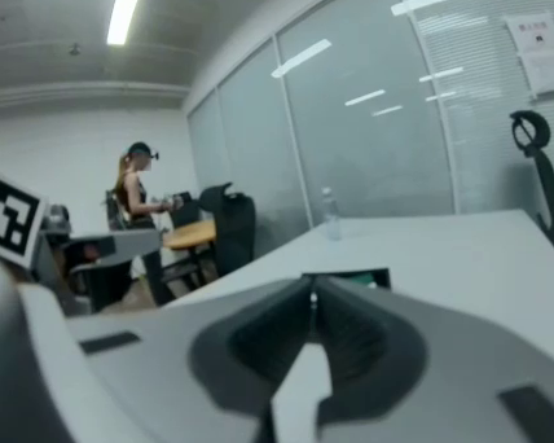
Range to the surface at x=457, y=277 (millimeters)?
Approximately 350 millimeters.
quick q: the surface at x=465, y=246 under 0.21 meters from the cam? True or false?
False
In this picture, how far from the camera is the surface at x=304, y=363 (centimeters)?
Looks like 31.9 centimeters.
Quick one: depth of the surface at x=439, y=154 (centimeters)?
80.0 centimeters, roughly.
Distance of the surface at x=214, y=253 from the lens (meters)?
Roughly 2.211 meters.
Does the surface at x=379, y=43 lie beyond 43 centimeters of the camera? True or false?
True
